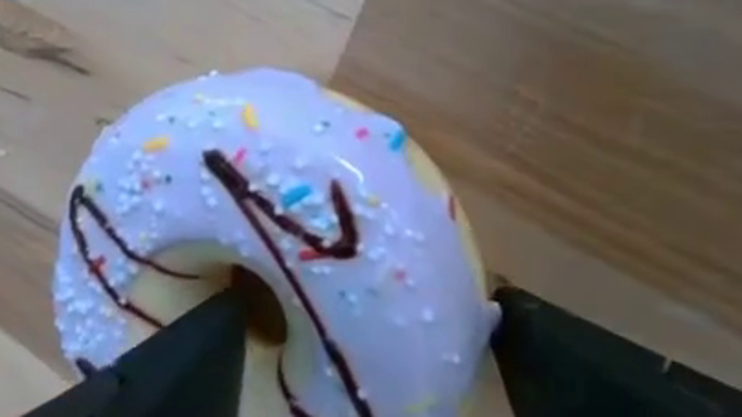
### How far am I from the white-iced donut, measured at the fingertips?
2.8 cm.

